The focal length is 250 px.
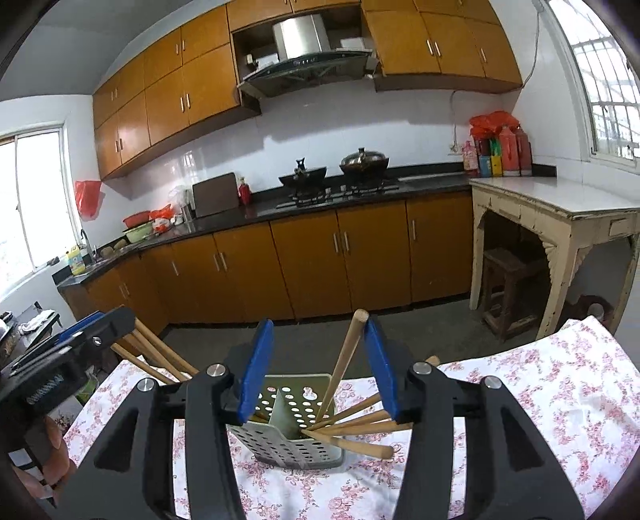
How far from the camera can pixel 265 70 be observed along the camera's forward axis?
111.7 cm

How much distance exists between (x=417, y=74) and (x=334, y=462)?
5.758 feet

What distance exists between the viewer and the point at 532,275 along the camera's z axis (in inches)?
33.38

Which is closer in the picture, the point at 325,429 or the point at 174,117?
the point at 325,429

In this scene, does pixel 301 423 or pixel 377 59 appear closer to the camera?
pixel 301 423

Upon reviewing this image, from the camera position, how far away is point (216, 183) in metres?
1.816

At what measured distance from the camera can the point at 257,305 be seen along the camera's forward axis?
158.6 cm

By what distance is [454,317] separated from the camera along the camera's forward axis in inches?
51.97

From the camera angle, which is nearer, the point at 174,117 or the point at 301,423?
the point at 301,423

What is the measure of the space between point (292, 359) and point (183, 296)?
96.3 cm

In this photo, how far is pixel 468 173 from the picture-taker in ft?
4.852

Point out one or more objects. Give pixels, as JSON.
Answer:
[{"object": "floral tablecloth", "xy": [540, 384]}, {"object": "perforated two-compartment utensil holder", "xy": [288, 436]}]

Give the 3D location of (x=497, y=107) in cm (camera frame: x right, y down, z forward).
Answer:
(147.0, -126.2, 135.3)

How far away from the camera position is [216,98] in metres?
1.266

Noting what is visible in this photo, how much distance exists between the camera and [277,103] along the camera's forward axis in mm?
1589

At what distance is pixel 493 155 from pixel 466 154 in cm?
22.3

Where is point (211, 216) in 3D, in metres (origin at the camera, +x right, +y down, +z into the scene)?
(-0.854, -0.341, 1.796)

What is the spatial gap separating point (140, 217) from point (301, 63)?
181.9cm
